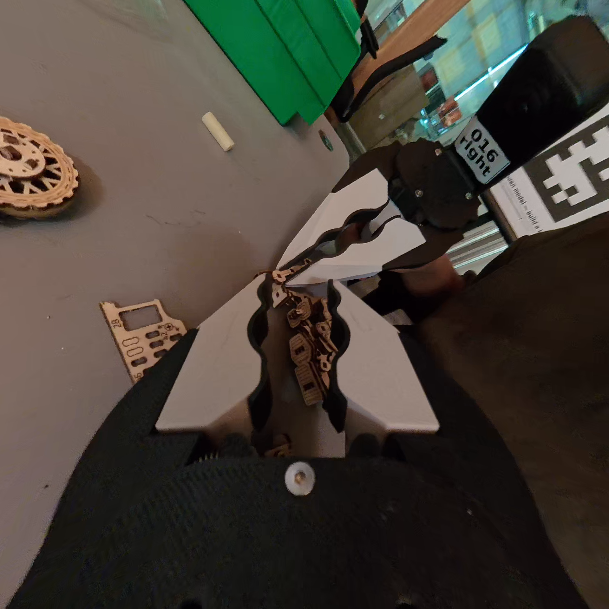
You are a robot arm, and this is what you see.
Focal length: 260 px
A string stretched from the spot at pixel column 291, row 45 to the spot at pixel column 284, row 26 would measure 0.5 inches.
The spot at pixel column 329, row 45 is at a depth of 9.0 inches.
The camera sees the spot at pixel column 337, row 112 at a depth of 68.2 inches.
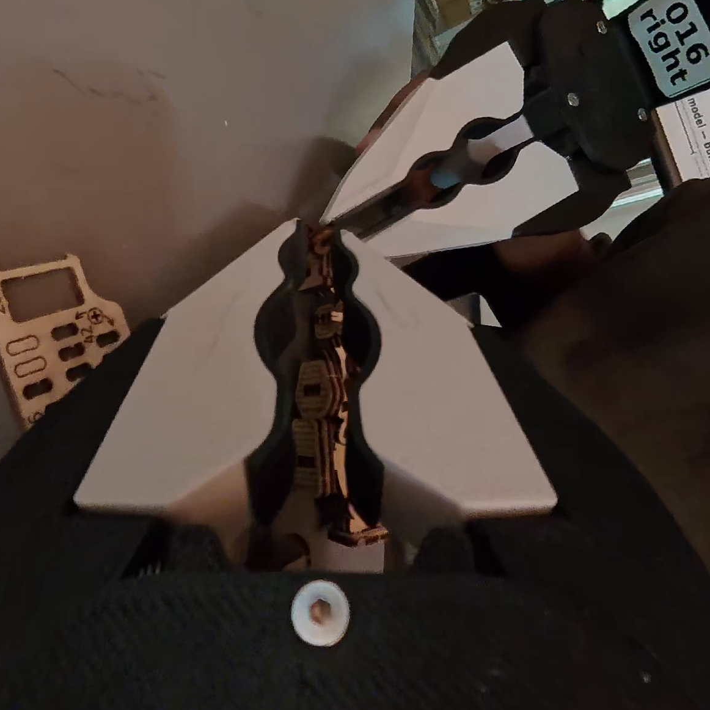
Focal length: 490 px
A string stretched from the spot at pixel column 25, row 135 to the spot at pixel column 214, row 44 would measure 3.5 inches.
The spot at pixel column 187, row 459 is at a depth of 2.8 inches.
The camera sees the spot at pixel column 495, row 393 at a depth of 3.3 inches.
